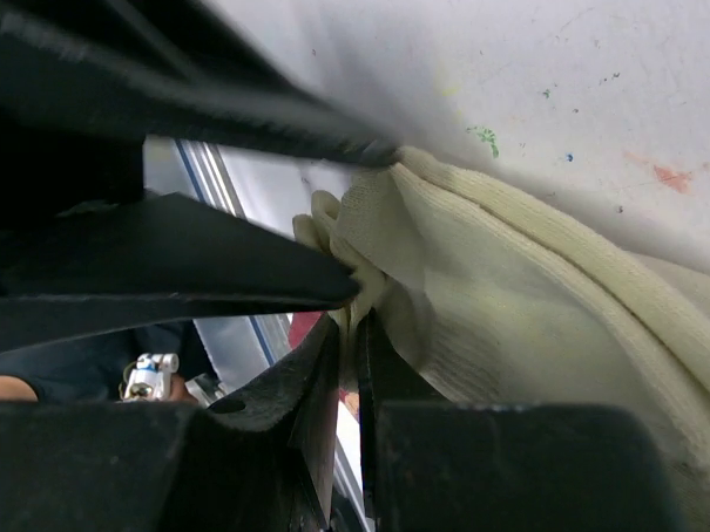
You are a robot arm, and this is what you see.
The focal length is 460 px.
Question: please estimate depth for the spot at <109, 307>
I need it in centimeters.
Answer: 9.7 centimeters.

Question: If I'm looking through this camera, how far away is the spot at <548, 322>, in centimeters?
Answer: 9.7 centimeters.

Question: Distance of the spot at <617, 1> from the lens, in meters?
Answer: 0.070 meters.

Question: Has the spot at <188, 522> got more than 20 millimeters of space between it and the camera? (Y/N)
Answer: Y.

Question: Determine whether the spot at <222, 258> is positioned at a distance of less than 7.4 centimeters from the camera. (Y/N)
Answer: N.

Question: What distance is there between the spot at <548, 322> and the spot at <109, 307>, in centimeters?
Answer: 9.3 centimeters.

